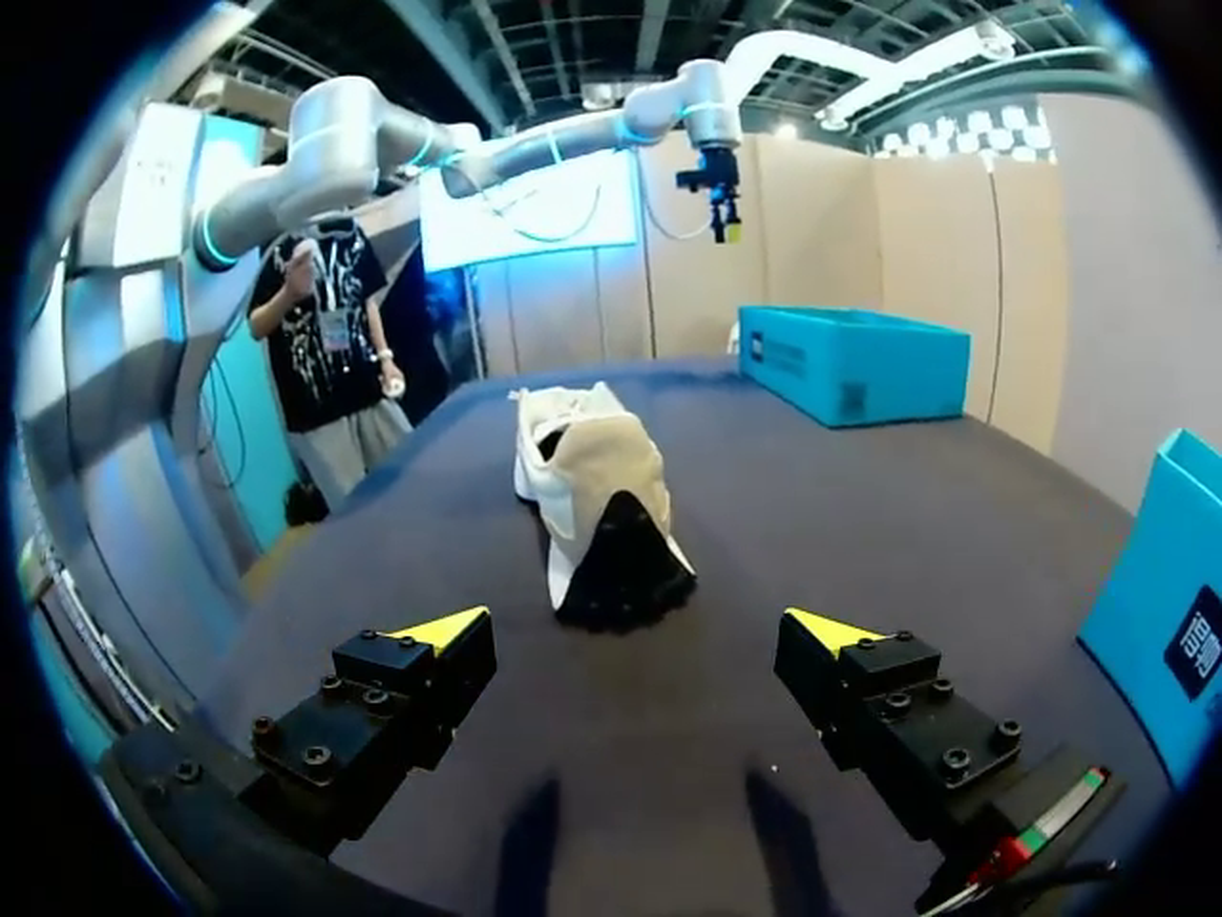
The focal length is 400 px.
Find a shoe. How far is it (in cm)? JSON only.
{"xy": [587, 453], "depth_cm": 20.6}
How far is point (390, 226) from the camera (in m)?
1.82
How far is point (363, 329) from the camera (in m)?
0.99
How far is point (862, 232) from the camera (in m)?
1.79
